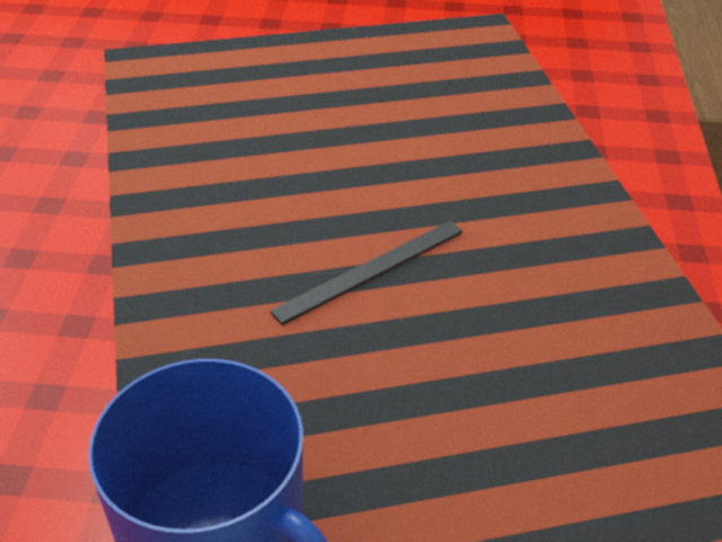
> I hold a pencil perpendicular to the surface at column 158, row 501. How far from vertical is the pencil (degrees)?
0 deg
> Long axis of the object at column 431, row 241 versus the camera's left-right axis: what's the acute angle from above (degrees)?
37 deg
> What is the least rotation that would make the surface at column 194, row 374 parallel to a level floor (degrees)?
89 deg
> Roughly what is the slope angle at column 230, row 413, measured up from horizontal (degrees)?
88 deg
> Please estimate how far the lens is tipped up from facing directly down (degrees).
47 deg
